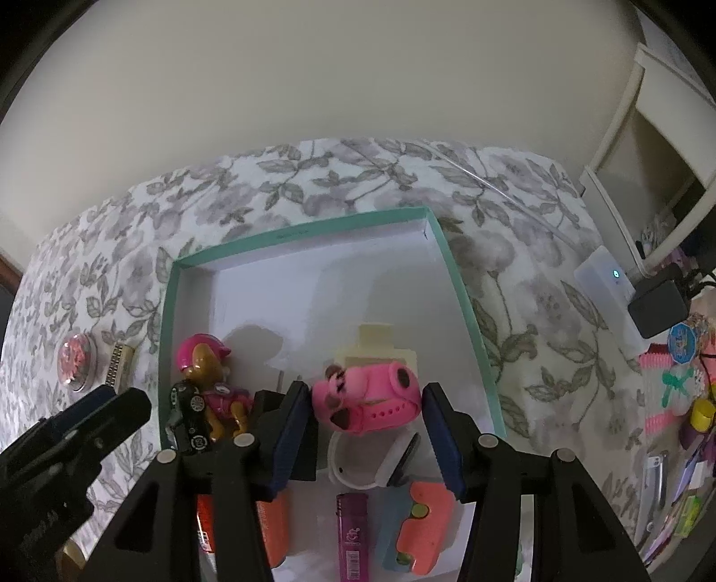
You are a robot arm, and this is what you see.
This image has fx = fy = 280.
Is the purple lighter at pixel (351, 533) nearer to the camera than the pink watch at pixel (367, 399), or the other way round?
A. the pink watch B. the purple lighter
A
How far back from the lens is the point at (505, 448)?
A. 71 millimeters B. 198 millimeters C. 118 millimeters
A
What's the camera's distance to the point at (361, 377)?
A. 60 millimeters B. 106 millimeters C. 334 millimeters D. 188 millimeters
B
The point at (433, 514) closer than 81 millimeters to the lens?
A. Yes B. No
B
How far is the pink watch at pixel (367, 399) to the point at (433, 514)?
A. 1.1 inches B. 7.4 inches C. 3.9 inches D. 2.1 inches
C
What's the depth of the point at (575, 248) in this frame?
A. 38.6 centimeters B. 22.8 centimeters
B
